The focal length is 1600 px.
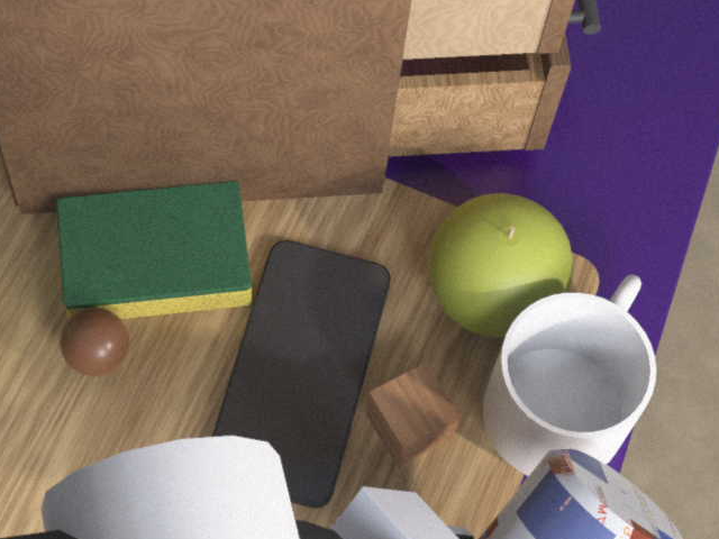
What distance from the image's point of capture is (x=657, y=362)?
1.970 metres

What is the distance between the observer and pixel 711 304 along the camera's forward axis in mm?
2007

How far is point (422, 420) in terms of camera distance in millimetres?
893

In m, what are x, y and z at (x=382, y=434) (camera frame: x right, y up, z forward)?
(0.013, -0.094, 0.916)

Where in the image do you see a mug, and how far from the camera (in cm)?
(570, 378), 94.5 cm

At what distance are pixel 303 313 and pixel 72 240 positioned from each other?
0.142 m

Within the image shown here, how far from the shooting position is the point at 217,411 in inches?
36.54

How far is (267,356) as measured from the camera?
93.5cm

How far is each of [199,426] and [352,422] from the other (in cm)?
8.8

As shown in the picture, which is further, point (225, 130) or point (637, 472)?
point (637, 472)

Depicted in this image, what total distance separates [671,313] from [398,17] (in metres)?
1.253

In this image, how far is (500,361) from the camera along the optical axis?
869 millimetres

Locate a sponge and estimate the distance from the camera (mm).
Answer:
[154,250], 936 mm

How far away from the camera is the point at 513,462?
917 millimetres

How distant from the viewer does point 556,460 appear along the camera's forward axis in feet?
2.548

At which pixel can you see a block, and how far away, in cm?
(411, 414), 89.4 cm

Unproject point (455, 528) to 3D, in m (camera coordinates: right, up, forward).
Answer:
(0.048, -0.130, 0.805)

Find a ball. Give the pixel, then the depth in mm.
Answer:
(94, 341), 901 mm

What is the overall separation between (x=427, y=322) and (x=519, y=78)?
0.156 metres
